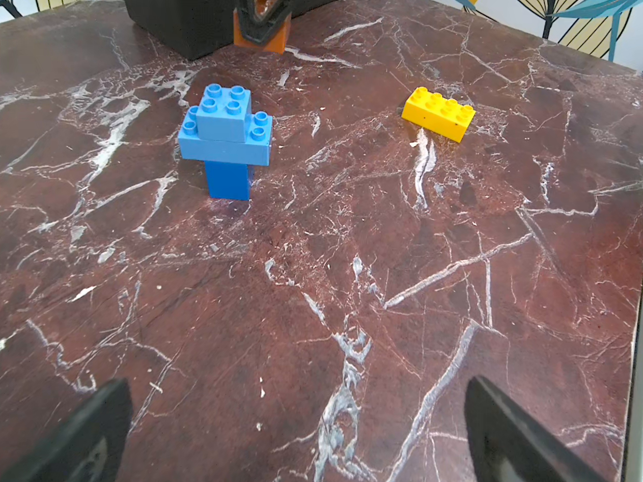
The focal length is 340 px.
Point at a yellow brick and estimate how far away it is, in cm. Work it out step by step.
Pixel: (438, 113)
Opposite edges: (407, 100), (468, 126)
Apparent size = √((468 - 407)² + (126 - 100)²) = 66 px
Real size ≈ 6.4 cm
Distance = focal length × real size / apparent size = 340 × 6.4 / 66 = 33.0 cm
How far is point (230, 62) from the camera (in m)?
0.418
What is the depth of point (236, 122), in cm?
22.5
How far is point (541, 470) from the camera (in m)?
0.066
